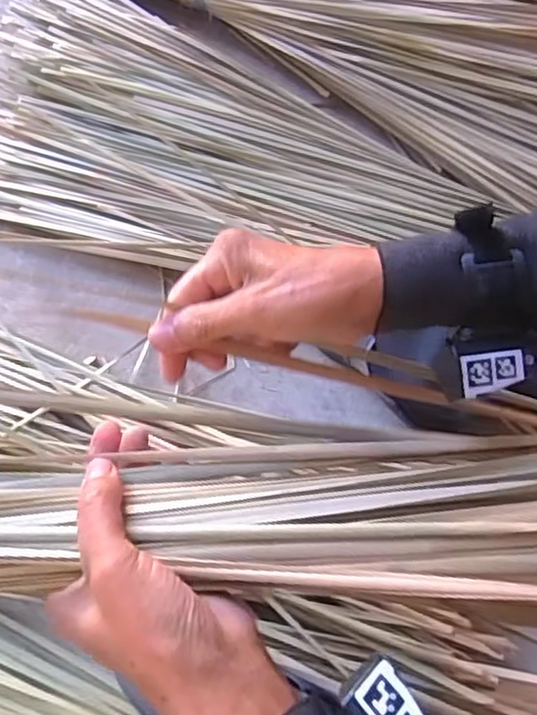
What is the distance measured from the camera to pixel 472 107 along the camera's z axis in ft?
2.971

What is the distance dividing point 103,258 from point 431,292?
0.678m

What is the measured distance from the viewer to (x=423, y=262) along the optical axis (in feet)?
1.207

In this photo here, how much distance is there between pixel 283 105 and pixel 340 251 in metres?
0.685

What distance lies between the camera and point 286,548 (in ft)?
1.180

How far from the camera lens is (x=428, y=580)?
1.164ft

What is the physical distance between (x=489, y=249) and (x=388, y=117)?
2.244 feet

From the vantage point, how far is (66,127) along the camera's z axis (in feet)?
3.142

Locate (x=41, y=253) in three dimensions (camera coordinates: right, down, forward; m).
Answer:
(-0.341, -0.163, 0.951)

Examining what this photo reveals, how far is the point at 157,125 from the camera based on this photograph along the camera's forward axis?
37.31 inches

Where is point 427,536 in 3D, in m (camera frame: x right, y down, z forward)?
(0.079, 0.084, 0.360)

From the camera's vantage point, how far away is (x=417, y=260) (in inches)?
14.49

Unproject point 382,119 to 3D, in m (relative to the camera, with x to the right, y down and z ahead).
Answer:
(0.178, -0.380, 0.981)

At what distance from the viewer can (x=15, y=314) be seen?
0.931 meters

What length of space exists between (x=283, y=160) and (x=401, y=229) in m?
0.199

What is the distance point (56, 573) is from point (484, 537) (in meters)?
0.219

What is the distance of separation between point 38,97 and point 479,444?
2.829 feet

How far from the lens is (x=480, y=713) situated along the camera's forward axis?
0.819m
